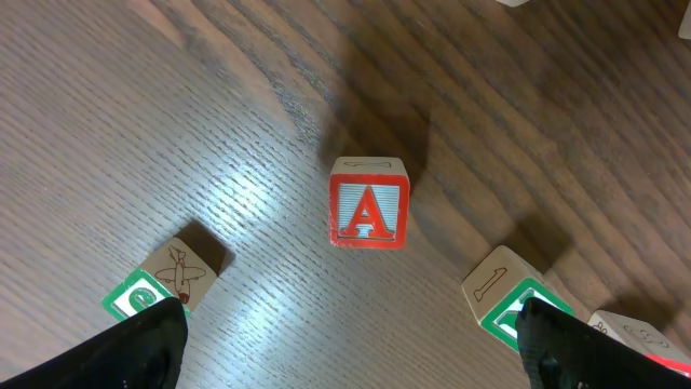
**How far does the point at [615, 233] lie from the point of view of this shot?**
163 mm

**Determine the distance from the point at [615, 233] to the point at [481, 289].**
70 mm

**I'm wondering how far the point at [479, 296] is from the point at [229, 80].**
145 mm

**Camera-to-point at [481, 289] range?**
158 mm

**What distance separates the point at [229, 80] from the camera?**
150 mm

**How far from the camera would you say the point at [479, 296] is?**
156 mm

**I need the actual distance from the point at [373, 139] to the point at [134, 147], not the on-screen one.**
110 mm

